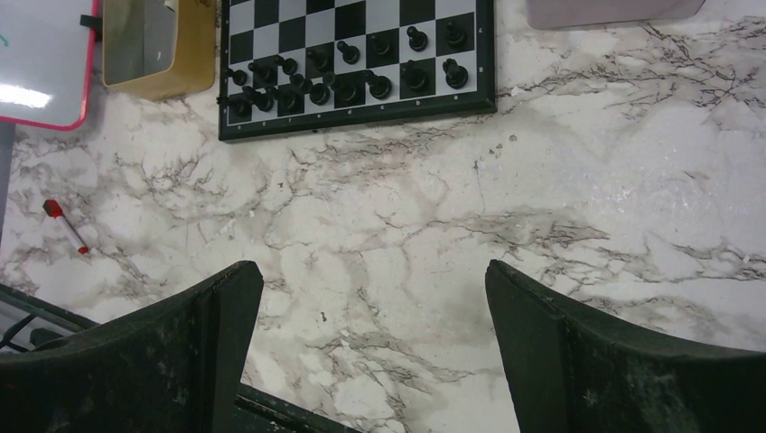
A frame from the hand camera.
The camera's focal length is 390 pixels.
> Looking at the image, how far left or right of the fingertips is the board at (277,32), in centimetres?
10.0 cm to the left
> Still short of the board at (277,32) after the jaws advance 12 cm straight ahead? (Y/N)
Y
